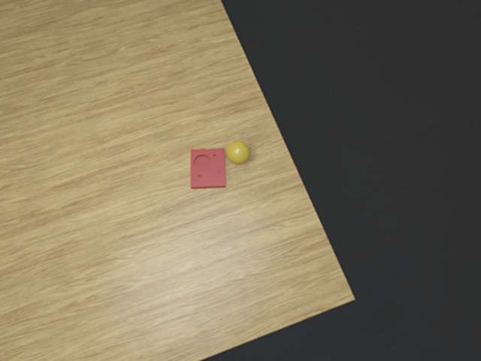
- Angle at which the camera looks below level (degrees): 69
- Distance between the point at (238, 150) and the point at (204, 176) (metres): 0.103
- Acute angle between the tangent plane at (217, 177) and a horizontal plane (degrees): 1
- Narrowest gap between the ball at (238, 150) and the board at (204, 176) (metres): 0.008
